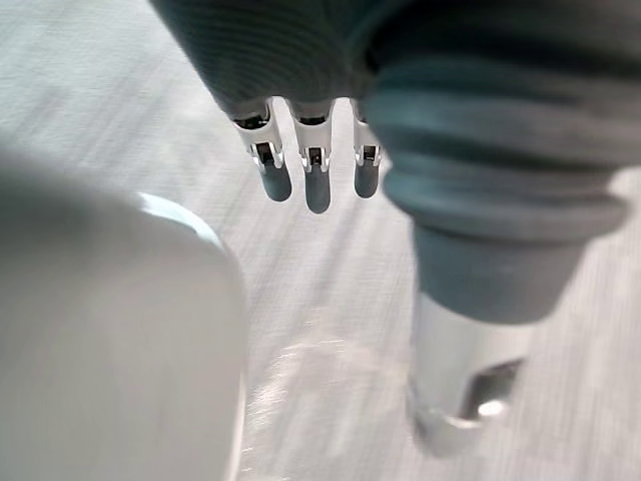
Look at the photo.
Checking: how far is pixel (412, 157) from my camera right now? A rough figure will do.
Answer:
6cm.
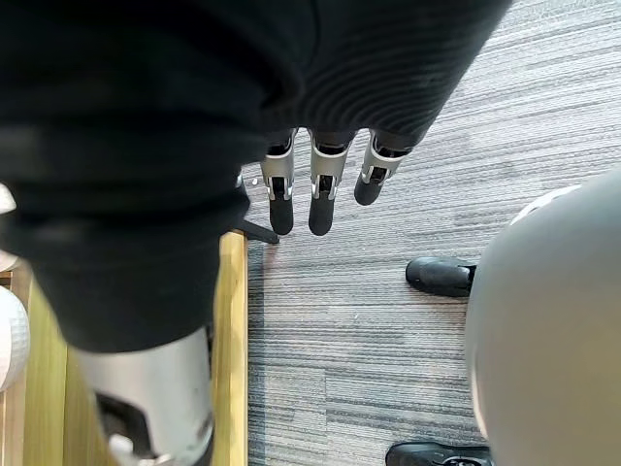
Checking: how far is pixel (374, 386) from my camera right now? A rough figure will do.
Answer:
55cm.
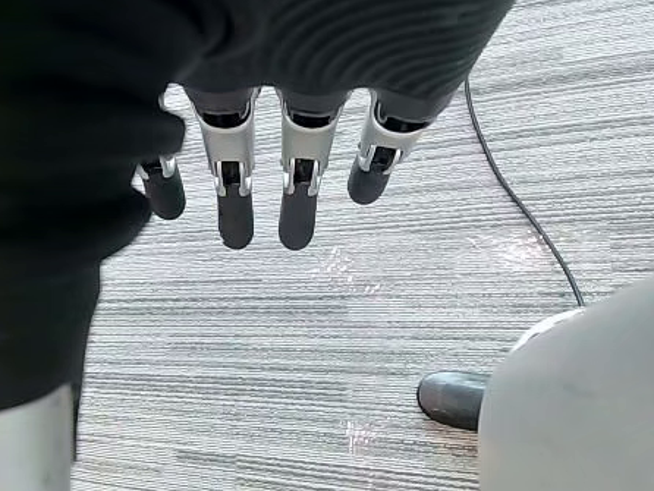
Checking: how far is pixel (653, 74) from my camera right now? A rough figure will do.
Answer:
62cm.
